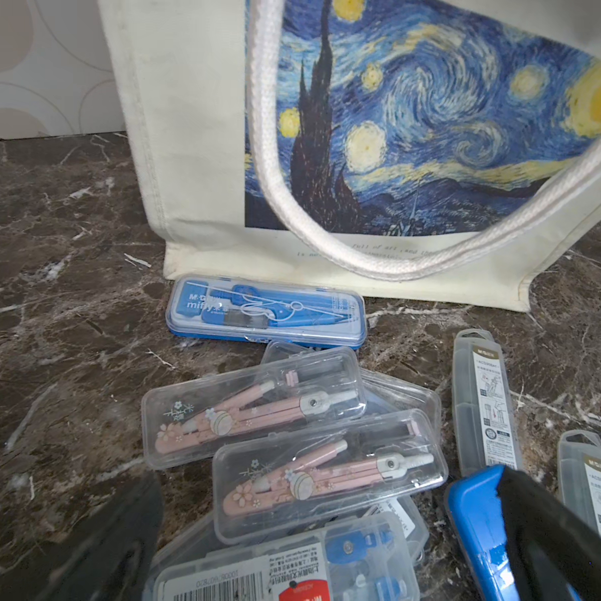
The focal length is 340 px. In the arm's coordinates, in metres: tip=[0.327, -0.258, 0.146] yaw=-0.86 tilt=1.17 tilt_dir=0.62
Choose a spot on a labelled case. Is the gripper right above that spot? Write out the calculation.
Labelled case: pixel (255, 401)
Spot straight below the gripper: (289, 537)
Gap right in the image: about -0.026 m
Gap up in the image: about 0.068 m
Image right, in the arm's axes = (cos(yaw), sin(yaw)) = (cos(-0.86), sin(-0.86)) = (0.652, -0.758)
Image up, in the arm's axes = (-sin(yaw), cos(yaw)) = (0.758, 0.652)
Move = gap right * image right + gap up * image up = -0.026 * (0.652, -0.758) + 0.068 * (0.758, 0.652) = (0.035, 0.064) m
New position = tip + move = (0.327, -0.258) + (0.035, 0.064) = (0.362, -0.194) m
Length of the move = sqrt(0.035^2 + 0.064^2) = 0.073 m
Lined up (within 0.02 m)? 0.073 >= 0.02, so no
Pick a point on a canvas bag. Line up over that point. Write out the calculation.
Canvas bag: pixel (398, 148)
Spot straight below the gripper: (289, 537)
Gap right in the image: about 0.048 m
Gap up in the image: about 0.197 m
Image right, in the arm's axes = (cos(yaw), sin(yaw)) = (cos(-0.86), sin(-0.86)) = (0.652, -0.758)
Image up, in the arm's axes = (-sin(yaw), cos(yaw)) = (0.758, 0.652)
Move = gap right * image right + gap up * image up = 0.048 * (0.652, -0.758) + 0.197 * (0.758, 0.652) = (0.181, 0.092) m
New position = tip + move = (0.327, -0.258) + (0.181, 0.092) = (0.508, -0.166) m
Length of the move = sqrt(0.181^2 + 0.092^2) = 0.203 m
Lined up before the move (within 0.02 m)? 0.203 >= 0.02, so no
